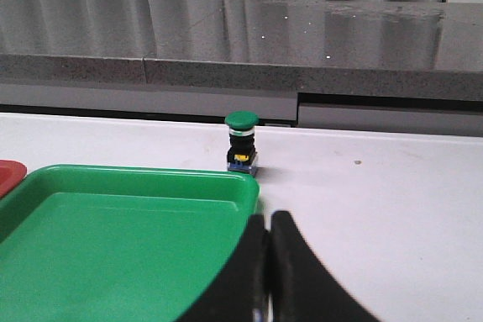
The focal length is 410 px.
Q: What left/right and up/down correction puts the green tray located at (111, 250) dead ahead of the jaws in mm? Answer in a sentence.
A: Depth aside, aligning with the green tray located at (111, 250) needs a move of 143mm left and 161mm down.
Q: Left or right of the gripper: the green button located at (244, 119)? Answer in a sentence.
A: The green button located at (244, 119) is positioned to the gripper's left.
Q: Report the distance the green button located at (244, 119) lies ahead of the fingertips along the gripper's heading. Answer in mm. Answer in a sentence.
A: The axial distance from the jaws to the green button located at (244, 119) is 333mm.
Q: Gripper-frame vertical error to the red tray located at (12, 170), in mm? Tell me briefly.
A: Move 121mm down.
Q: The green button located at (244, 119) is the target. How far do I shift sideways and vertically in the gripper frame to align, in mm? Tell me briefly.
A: Go 27mm left and 76mm down.
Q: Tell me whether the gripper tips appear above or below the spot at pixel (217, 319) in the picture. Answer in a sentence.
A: The gripper tips appear above the spot at pixel (217, 319) in the picture.
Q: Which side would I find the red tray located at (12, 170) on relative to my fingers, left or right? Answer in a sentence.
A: The red tray located at (12, 170) is positioned to the gripper's left.
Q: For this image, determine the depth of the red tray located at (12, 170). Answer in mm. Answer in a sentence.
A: The red tray located at (12, 170) lies at roughly 440mm from the camera.
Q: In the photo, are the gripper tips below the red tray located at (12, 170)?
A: Yes.
